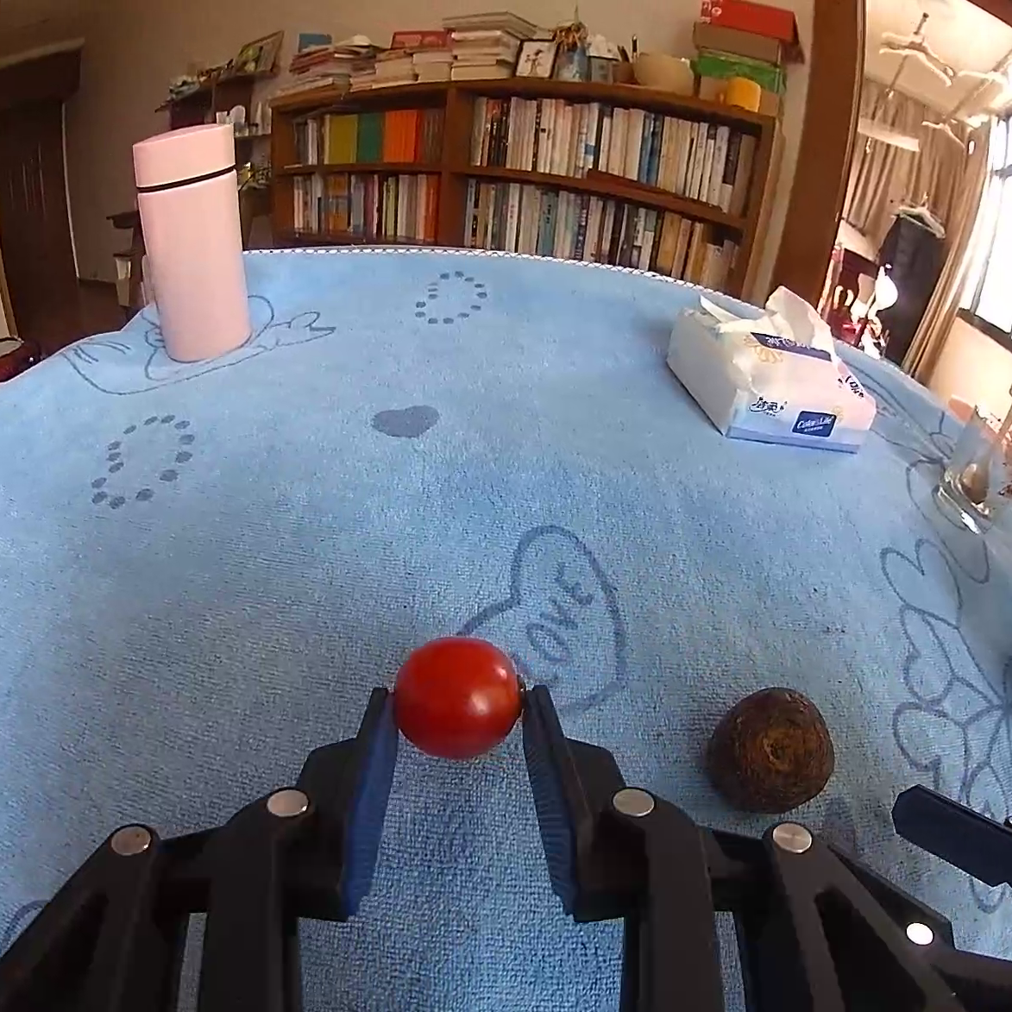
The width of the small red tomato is 3cm.
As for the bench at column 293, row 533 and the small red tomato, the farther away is the bench.
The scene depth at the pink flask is 25cm.
